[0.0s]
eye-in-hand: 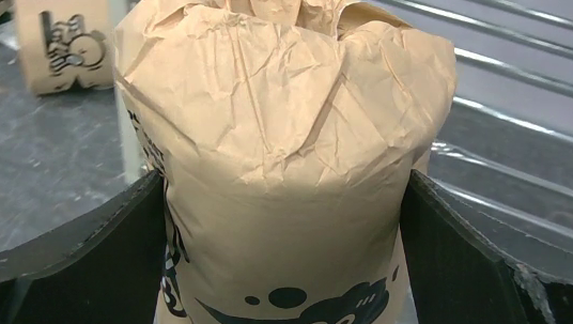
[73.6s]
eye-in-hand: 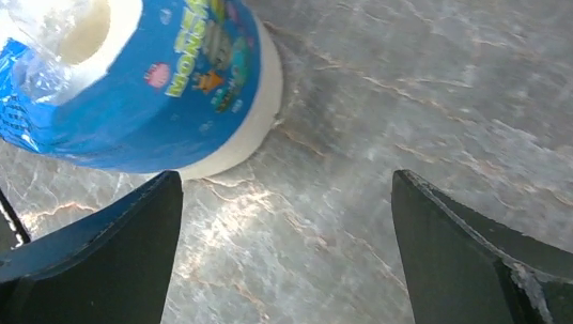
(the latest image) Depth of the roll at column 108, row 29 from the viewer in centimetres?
14.2
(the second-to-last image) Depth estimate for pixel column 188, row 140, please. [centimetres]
10.4
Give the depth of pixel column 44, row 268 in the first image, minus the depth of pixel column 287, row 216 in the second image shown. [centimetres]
-17.6
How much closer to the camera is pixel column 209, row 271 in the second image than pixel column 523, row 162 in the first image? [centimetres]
26.6
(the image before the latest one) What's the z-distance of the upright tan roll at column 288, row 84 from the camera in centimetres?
10.7
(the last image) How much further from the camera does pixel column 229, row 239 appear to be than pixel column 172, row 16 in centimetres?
11.3
